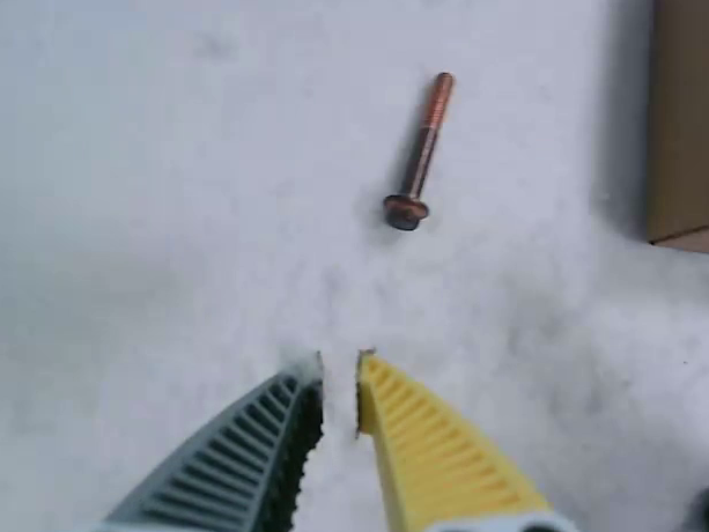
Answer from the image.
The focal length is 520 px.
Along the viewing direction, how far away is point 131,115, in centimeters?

23.2

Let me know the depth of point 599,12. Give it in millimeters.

272

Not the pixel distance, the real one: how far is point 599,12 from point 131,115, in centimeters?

23.7

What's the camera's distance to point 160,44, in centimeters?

23.9

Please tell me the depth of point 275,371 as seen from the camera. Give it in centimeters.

22.0

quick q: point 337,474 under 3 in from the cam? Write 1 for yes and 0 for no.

0

